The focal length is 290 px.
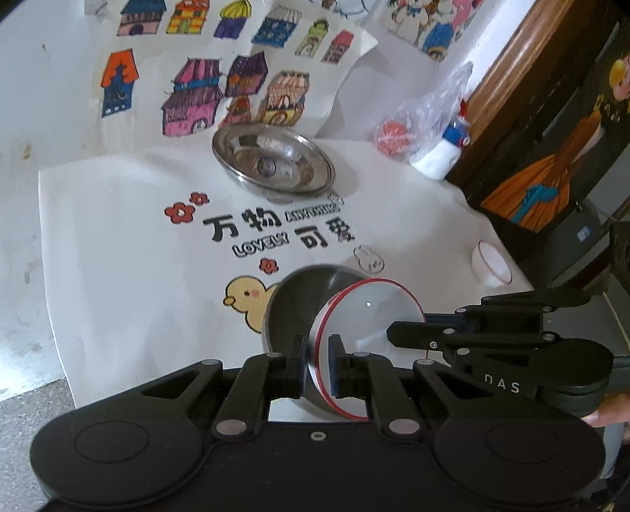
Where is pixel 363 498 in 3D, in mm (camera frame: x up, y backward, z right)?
(-40, -40, 8)

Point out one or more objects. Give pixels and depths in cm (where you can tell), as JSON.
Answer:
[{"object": "clear bag", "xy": [425, 114]}, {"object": "white bottle", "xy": [443, 152], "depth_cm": 53.9}, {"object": "desk", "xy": [118, 252], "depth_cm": 21.6}, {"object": "white plate", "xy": [368, 315], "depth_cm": 17.6}, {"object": "small white bowl", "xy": [492, 264]}]

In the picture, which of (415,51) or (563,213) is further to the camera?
(563,213)

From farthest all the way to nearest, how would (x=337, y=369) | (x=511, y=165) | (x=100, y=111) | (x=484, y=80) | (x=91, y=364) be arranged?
1. (x=511, y=165)
2. (x=484, y=80)
3. (x=100, y=111)
4. (x=91, y=364)
5. (x=337, y=369)

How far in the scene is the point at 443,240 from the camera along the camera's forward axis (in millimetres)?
459

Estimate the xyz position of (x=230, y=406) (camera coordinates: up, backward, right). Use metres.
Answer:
(-0.033, -0.066, -0.022)

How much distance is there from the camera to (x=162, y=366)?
18.4 cm

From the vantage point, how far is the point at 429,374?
0.083 meters

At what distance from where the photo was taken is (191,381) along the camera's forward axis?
0.261ft

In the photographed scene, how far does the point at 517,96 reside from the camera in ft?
1.615

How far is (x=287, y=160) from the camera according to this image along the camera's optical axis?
0.390 meters

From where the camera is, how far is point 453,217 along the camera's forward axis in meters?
0.531

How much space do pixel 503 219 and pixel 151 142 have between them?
1197 millimetres

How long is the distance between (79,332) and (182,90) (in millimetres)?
284

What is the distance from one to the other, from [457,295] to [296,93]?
0.379 m

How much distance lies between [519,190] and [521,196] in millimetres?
48

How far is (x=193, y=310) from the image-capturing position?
22.1 centimetres

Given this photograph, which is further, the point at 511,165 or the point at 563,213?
the point at 563,213
